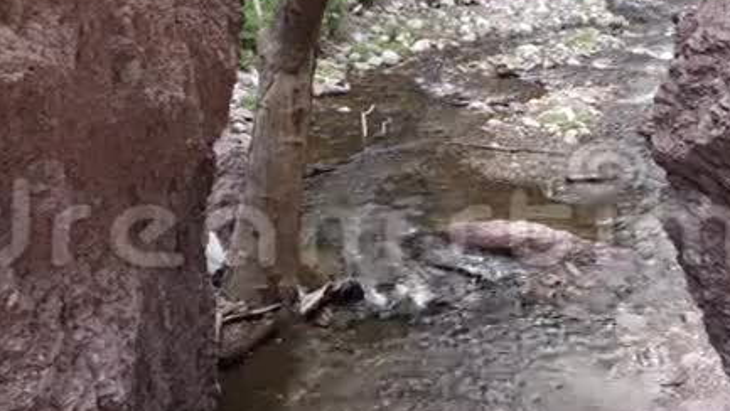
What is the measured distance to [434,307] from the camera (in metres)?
5.01

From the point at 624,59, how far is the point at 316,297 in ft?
22.7

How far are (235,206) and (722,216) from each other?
3.04 metres

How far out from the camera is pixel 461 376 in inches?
172

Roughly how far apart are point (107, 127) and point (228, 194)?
2.91 m

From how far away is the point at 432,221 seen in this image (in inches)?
243

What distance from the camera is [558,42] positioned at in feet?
36.8

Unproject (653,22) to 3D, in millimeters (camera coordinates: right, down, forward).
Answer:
(3814, -2419, 12682)

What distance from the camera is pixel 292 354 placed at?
4.52 meters

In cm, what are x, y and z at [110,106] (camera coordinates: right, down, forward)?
(-65, -25, 250)

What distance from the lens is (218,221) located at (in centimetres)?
530

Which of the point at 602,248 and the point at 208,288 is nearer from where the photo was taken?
the point at 208,288

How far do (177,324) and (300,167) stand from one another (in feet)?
4.97

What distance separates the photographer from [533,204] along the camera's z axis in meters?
6.52

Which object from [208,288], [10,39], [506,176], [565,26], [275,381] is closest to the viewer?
[10,39]

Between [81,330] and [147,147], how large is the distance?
0.53 m

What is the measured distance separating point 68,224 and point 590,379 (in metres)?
2.67

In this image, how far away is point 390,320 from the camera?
15.9 feet

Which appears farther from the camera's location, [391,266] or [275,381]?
[391,266]

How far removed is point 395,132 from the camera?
7965 millimetres

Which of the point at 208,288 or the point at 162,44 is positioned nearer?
the point at 162,44

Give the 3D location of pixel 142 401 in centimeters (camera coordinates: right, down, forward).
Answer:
(-69, 61, 303)

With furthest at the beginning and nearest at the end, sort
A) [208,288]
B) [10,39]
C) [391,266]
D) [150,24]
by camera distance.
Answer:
[391,266] > [208,288] > [150,24] > [10,39]
